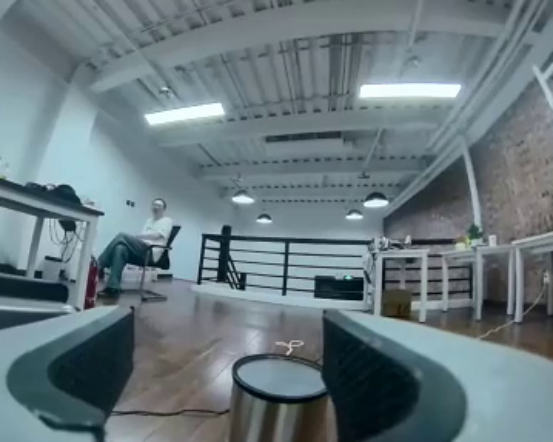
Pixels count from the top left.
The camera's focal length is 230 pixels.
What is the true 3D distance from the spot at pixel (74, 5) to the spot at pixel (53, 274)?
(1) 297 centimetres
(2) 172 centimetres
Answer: (1)
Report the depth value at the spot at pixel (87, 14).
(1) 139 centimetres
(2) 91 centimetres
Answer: (1)
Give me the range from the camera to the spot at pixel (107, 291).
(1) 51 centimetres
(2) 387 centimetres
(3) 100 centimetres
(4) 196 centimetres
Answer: (4)
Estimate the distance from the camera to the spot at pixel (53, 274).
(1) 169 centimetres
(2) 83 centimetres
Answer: (1)
